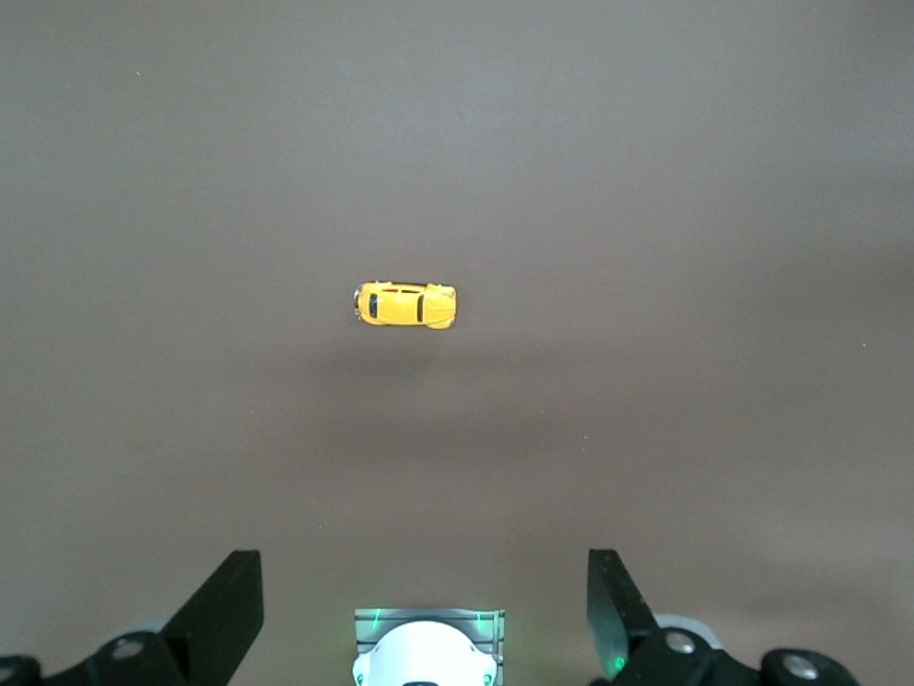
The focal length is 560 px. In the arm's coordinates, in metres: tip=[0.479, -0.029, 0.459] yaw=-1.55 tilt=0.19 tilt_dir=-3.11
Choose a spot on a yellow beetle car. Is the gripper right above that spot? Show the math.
Yellow beetle car: at (386, 303)
Going straight down, the gripper lands at: (449, 291)
Gap right in the image ≈ -0.066 m
Gap up in the image ≈ -0.009 m
Image right, in the arm's axes = (cos(yaw), sin(yaw)) = (cos(-1.55), sin(-1.55)) = (0.021, -1.000)
Image up, in the arm's axes = (-sin(yaw), cos(yaw)) = (1.000, 0.021)
Move = gap right × image right + gap up × image up = -0.066 × (0.021, -1.000) + (-0.009) × (1.000, 0.021) = (-0.010, 0.066) m
Goal = tip + move = (0.479, -0.029) + (-0.010, 0.066) = (0.469, 0.037) m
Length of the move = √((-0.010)² + 0.066²) = 0.067 m
Lined up (within 0.02 m)? 0.067 ≥ 0.02, so no
